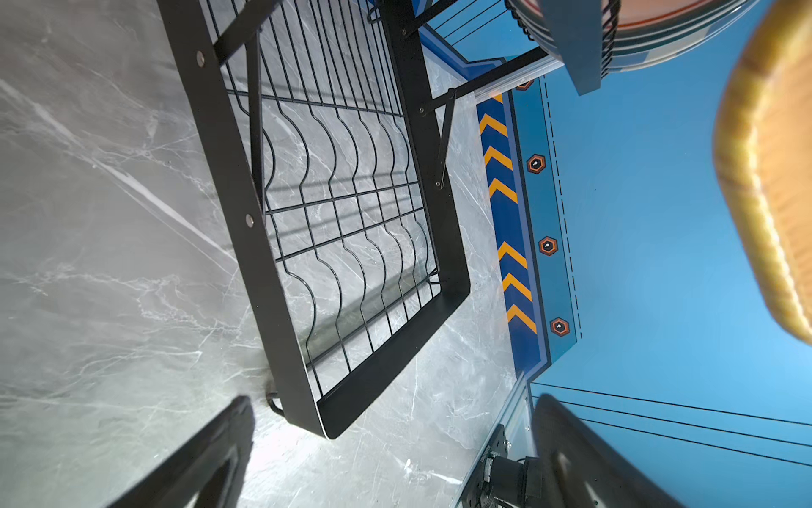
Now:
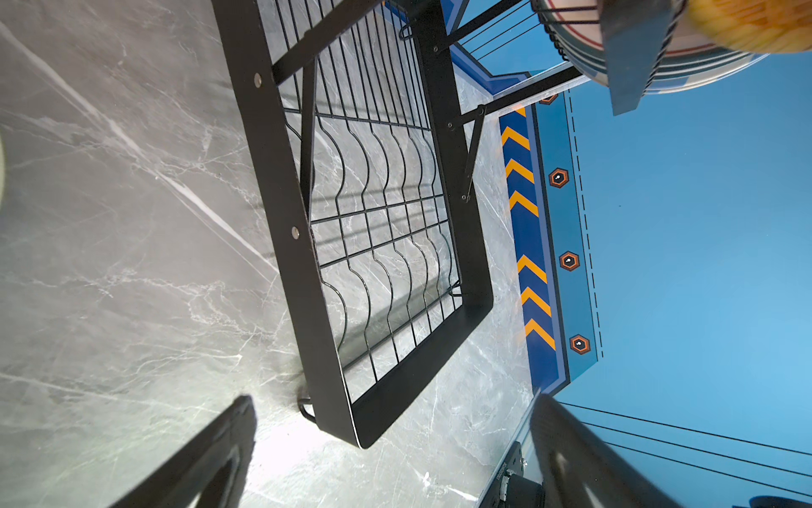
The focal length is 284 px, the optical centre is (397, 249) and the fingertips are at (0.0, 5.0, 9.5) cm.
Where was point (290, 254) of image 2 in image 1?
[245, 244]
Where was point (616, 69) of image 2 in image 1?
[562, 38]
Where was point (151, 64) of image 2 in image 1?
[82, 43]
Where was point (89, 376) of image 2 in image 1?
[22, 380]
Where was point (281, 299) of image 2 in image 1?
[244, 292]
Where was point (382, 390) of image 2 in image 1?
[356, 380]
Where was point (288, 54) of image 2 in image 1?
[228, 31]
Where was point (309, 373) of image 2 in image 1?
[273, 366]
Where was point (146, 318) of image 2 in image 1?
[88, 316]
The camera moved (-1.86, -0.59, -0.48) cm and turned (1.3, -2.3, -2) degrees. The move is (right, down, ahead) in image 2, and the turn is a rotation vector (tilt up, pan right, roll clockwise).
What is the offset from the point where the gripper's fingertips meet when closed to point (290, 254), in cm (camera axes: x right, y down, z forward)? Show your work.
In image 1: (245, 244)
Lens distortion: small
Without the rotation = (245, 244) rotated by (-1.3, 2.3, 2) degrees = (260, 245)
Shift in x = 260 − 290 = -30 px
Pixels from centre = 260 − 397 = -137 px
Depth = (focal length × move right − pixels from centre × move ahead) / shift = (284 × (-1.86) − (-137) × (-0.48)) / (-30) = (-528.24 − 65.76) / (-30) = -594 / (-30) = 19.8 cm
Right of the camera = (x − centre x) × depth / focal length = (290 − 397) × 19.8 / 284 = -7.5 cm
Down from the camera = (y − centre y) × depth / focal length = (254 − 249) × 19.8 / 284 = 0.3 cm
From the fingertips = (right, down, depth) − fingertips = (-7.5, 0.3, 19.8) − (0.0, 5.0, 9.5) = (-7.5, -4.7, 10.3) cm
Would the fingertips close on that exact spot? no
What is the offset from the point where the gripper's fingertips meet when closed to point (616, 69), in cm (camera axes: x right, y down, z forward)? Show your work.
In image 1: (562, 38)
Lens distortion: small
Without the rotation = (562, 38) rotated by (-1.3, 2.3, 2) degrees = (582, 49)
Shift in x = 582 − 616 = -34 px
Pixels from centre = 582 − 397 = 185 px
Depth = (focal length × move right − pixels from centre × move ahead) / shift = (284 × (-1.86) − 185 × (-0.48)) / (-34) = (-528.24 − (-88.8)) / (-34) = -439.44 / (-34) = 12.9 cm
Right of the camera ≈ 10.0 cm
Down from the camera ≈ -7.7 cm
From the fingertips = (right, down, depth) − fingertips = (10.0, -7.7, 12.9) − (0.0, 5.0, 9.5) = (10.0, -12.7, 3.4) cm
Would the fingertips close on that exact spot? no
